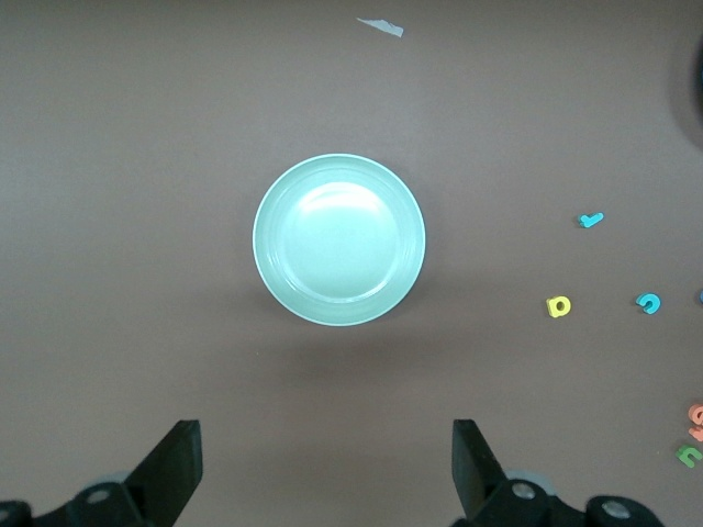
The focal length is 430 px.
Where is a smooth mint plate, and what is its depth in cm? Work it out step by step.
Location: (341, 227)
Edge pixels: (278, 179), (399, 300)
Size in pixels = sqrt((399 - 278)^2 + (300 - 179)^2) = 171 px
Real size: about 19.6 cm
Depth = focal length * real size / size in pixels = 430 * 19.6 / 171 = 49.3 cm
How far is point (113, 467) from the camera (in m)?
0.547
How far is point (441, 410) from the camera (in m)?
0.538
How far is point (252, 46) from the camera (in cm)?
48.6
